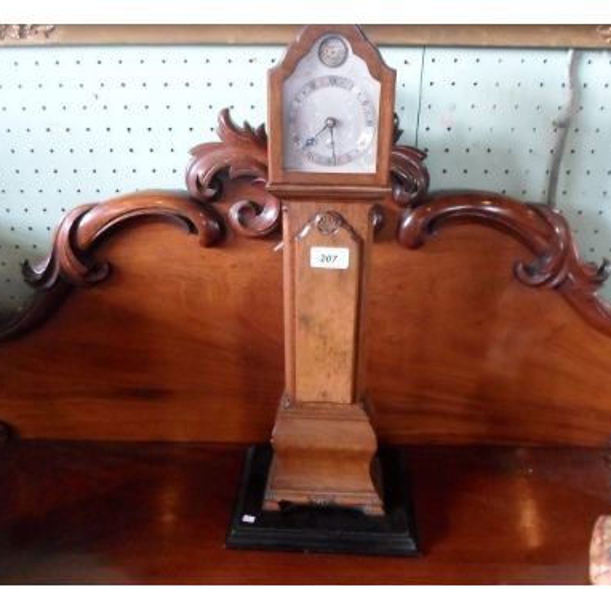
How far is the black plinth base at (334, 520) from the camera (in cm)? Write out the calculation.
Endpoints: (236, 500), (413, 506)
True span ≈ 24.4 cm
Span in pixels = √((413 − 236)² + (506 − 500)²) = 177 px
Focal length ≈ 670 px
Distance from the camera = focal length × true span / span in pixels = 670 × 24.4 / 177 = 92.4 cm
